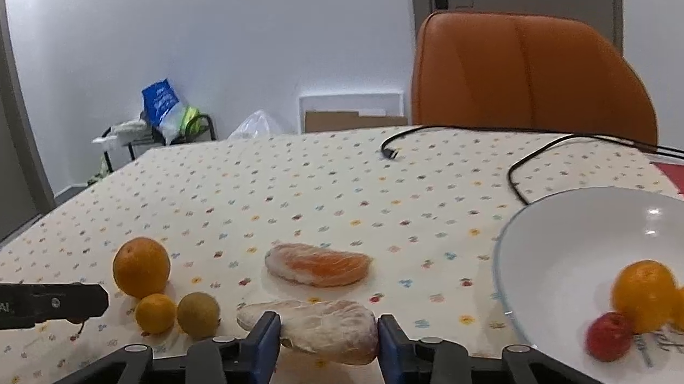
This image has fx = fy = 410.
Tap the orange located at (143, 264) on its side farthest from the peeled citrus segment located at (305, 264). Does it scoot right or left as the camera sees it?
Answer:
right
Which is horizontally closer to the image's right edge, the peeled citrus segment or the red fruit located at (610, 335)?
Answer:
the red fruit
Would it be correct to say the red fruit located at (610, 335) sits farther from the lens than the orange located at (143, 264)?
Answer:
no
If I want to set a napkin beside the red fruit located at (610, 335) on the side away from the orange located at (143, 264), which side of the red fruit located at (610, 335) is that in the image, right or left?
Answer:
right
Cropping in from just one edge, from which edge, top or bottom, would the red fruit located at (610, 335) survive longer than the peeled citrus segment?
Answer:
top
